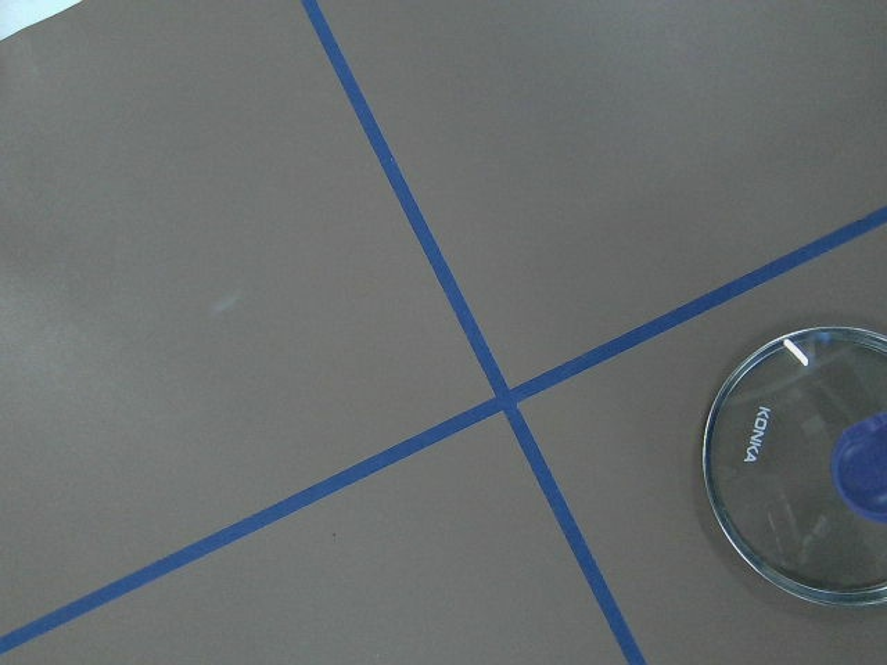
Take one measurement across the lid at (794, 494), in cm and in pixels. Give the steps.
True size ≈ 16.5 cm
Edges: (794, 331), (794, 595)
Size in pixels = 595 − 331 = 264 px
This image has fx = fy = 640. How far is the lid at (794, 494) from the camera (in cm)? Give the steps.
Depth = focal length × true size ÷ size in pixels = 640 × 16.5 ÷ 264 = 40.0 cm
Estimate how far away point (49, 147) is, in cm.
45.7
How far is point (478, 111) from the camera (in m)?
0.447
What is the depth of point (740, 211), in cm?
43.1
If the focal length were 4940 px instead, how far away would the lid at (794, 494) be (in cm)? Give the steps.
Depth = focal length × true size ÷ size in pixels = 4940 × 16.5 ÷ 264 = 308.8 cm
